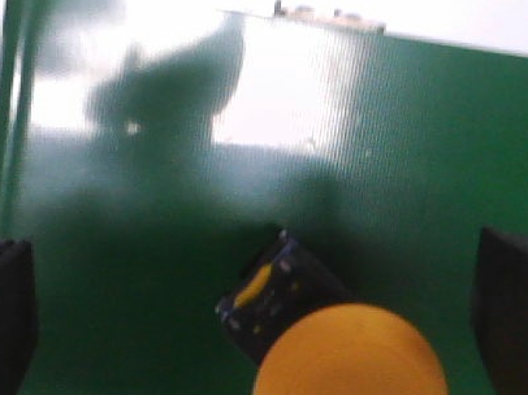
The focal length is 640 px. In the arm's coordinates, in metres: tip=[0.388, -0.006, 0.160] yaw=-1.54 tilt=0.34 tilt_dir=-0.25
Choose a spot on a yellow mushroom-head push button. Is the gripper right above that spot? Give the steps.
Yellow mushroom-head push button: pixel (345, 387)
Where the gripper would land: (220, 236)
Offset right in the picture ≈ 0.015 m
Offset up in the picture ≈ -0.008 m
Picture right, in the arm's axes = (cos(yaw), sin(yaw)) = (cos(-1.54), sin(-1.54)) = (0.031, -1.000)
Picture up, in the arm's axes = (-sin(yaw), cos(yaw)) = (1.000, 0.031)
Move = offset right × picture right + offset up × picture up = 0.015 × (0.031, -1.000) + (-0.008) × (1.000, 0.031) = (-0.008, -0.015) m
New position = tip + move = (0.388, -0.006) + (-0.008, -0.015) = (0.380, -0.021) m
Distance to move = √((-0.008)² + (-0.015)²) = 0.017 m
Lined up (within 0.02 m)? 0.017 < 0.02, so yes
